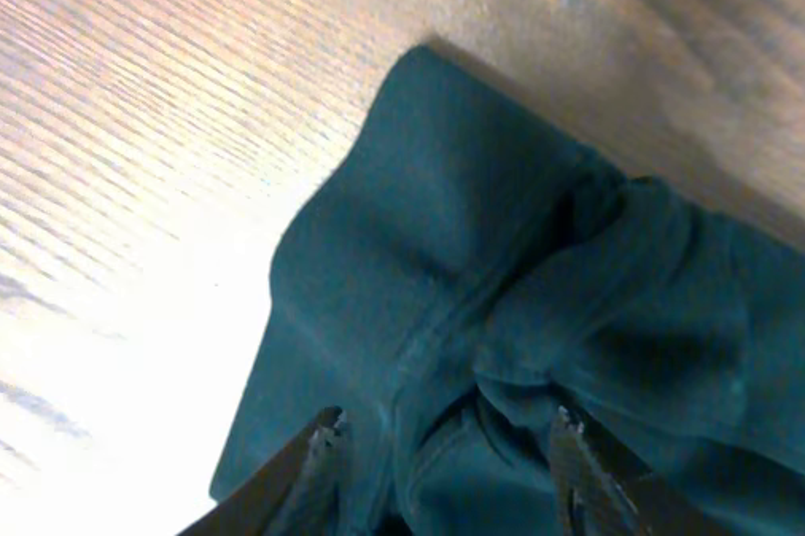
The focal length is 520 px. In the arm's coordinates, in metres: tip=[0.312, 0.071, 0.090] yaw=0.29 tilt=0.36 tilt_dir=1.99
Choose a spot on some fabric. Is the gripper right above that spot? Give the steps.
Fabric: at (503, 279)
Going straight down, the gripper lands at: (461, 323)
Offset right in the picture: about 0.015 m
Offset up in the picture: about 0.015 m
Picture right, in the arm's axes = (cos(yaw), sin(yaw)) = (cos(0.29), sin(0.29)) = (0.958, 0.286)
Picture up, in the arm's axes = (-sin(yaw), cos(yaw)) = (-0.286, 0.958)
Move = offset right * picture right + offset up * picture up = 0.015 * (0.958, 0.286) + 0.015 * (-0.286, 0.958) = (0.010, 0.019) m
Target = tip + move = (0.312, 0.071) + (0.010, 0.019) = (0.322, 0.090) m
Distance to move = sqrt(0.010^2 + 0.019^2) = 0.021 m
Lined up (within 0.02 m)? 0.021 >= 0.02, so no
